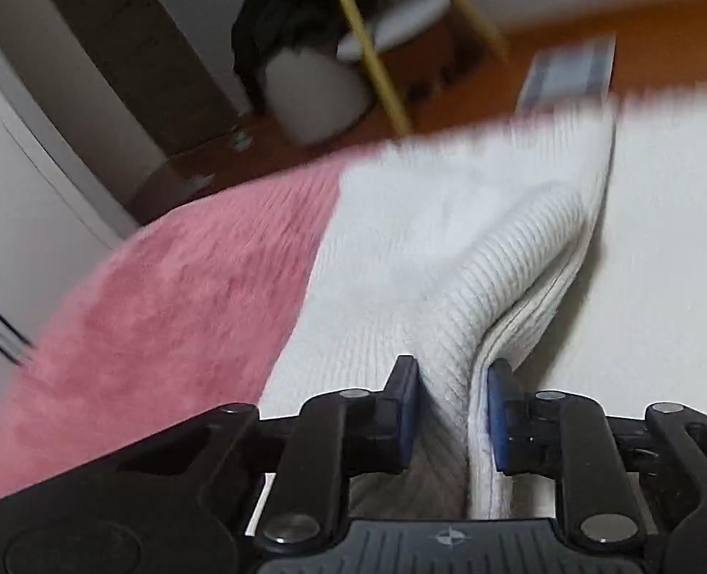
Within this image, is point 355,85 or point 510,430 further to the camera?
point 355,85

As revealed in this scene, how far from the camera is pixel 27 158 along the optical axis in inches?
50.25

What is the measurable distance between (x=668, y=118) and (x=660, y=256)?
87mm

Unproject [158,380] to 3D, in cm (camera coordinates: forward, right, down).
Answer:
(34.4, -13.2, 6.4)

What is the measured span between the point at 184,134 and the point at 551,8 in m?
2.090

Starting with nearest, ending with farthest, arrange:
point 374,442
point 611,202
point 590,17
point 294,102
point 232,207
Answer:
point 374,442 < point 611,202 < point 232,207 < point 590,17 < point 294,102

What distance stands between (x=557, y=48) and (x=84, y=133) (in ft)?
7.978

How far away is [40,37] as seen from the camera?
91.96 inches

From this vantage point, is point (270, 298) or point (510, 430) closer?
point (510, 430)

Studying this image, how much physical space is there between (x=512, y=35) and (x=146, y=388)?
5.482 feet

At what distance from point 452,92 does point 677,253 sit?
1600 millimetres

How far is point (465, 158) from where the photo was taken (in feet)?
0.833

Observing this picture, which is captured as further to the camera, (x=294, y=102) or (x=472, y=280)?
(x=294, y=102)

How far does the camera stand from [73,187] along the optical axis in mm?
1391

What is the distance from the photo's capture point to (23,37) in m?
2.251

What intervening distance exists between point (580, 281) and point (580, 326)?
0.070 ft

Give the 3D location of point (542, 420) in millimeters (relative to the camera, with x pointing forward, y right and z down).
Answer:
(92, 34, 25)

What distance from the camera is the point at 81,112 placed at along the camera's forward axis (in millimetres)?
2620

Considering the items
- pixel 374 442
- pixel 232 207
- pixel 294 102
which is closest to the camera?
pixel 374 442

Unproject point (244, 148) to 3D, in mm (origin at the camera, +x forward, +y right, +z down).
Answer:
(2418, -517, -629)

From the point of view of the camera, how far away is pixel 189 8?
2.118 m

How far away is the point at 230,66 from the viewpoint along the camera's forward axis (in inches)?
91.02

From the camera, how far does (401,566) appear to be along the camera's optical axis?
5.3cm
